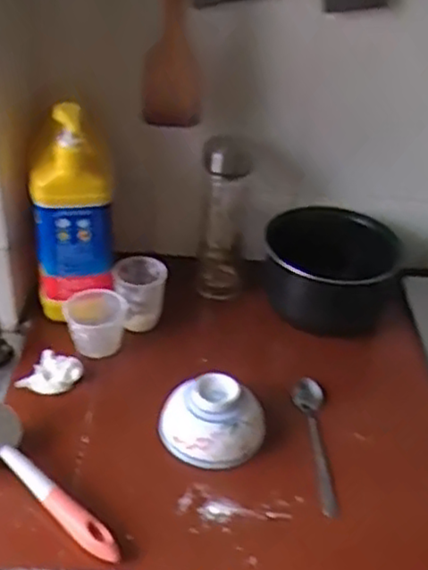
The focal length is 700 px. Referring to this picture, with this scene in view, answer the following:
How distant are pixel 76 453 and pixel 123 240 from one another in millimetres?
376

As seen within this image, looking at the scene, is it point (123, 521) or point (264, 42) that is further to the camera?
point (264, 42)

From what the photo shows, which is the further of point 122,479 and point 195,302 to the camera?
point 195,302

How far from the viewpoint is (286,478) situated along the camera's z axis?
2.396 feet

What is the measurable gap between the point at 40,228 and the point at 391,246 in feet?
1.485

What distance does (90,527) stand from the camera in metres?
0.632

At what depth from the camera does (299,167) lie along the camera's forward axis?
904 millimetres

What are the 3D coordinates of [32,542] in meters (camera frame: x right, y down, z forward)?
(-0.170, 0.242, 0.662)

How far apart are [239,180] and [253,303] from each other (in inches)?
6.86

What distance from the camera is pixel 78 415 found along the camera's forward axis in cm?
77.0

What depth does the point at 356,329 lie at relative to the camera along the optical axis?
0.932 metres

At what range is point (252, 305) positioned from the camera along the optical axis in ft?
3.096

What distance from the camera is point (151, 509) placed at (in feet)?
2.225

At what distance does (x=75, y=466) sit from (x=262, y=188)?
40.1 centimetres

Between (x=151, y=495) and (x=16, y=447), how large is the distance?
0.144m

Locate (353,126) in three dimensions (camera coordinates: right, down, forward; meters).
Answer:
(0.180, -0.206, 0.901)

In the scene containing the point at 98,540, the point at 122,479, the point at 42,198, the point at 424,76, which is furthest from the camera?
the point at 424,76

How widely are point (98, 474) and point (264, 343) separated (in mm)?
305

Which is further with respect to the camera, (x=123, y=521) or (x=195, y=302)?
(x=195, y=302)

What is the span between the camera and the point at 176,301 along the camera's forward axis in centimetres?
95.0

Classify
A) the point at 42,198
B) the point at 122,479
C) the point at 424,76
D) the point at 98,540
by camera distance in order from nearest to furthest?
the point at 98,540, the point at 122,479, the point at 42,198, the point at 424,76

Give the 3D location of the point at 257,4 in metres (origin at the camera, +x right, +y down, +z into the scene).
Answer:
(0.050, -0.321, 0.789)

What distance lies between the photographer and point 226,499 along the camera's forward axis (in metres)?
0.693
